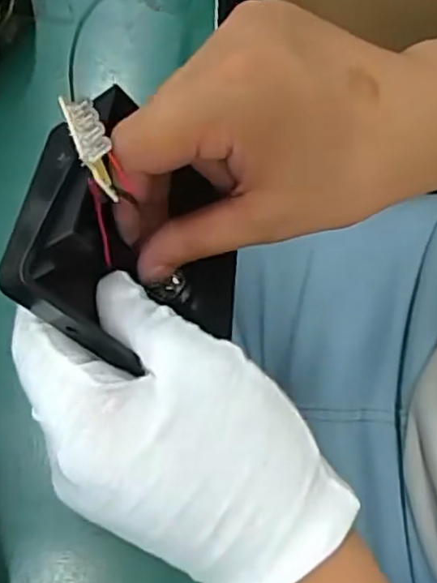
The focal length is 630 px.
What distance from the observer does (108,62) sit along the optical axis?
349mm

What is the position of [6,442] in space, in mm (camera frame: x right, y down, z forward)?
(-93, 65, 273)

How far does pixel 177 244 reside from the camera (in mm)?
259

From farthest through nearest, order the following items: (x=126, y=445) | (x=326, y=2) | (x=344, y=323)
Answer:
(x=344, y=323), (x=326, y=2), (x=126, y=445)

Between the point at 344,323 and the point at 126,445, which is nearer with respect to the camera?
the point at 126,445

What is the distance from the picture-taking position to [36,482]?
0.887 ft

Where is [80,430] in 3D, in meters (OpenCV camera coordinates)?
(-0.045, 0.044, 0.201)

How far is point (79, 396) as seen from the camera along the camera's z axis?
207 mm

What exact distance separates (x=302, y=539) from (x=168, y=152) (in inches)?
5.39

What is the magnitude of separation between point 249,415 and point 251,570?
0.051m

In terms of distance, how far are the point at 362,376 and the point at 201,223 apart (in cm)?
21.8

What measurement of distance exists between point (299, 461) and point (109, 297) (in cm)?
9.4

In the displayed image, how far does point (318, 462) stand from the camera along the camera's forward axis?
22.1 centimetres

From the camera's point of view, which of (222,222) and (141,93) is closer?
(222,222)

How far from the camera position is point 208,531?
0.687 feet

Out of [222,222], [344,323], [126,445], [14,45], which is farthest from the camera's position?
[344,323]

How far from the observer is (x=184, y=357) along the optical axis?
22.0 cm

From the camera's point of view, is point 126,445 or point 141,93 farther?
point 141,93

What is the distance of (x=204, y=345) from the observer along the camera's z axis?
223mm

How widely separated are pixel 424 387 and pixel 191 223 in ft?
0.622

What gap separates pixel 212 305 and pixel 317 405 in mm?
176

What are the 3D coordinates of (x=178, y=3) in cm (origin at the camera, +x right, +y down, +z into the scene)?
(-2.5, -17.4, 37.2)

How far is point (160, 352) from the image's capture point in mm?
224
